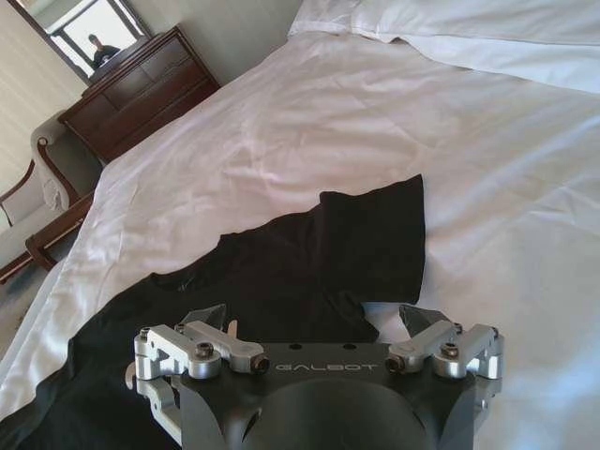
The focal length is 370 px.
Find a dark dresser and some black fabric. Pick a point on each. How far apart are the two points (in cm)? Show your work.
Dark dresser: at (163, 80), depth ≈ 283.8 cm
Black fabric: at (294, 277), depth ≈ 48.9 cm
Difference in the image plane ≈ 159.2 cm
Depth difference = 283.8 - 48.9 = 234.9 cm
Straight-line distance = sqrt(difference in the image plane^2 + depth difference^2) = sqrt(159.2^2 + 234.9^2) = 283.8 cm
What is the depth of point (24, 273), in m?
3.530
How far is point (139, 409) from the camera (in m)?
0.445
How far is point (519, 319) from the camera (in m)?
0.298
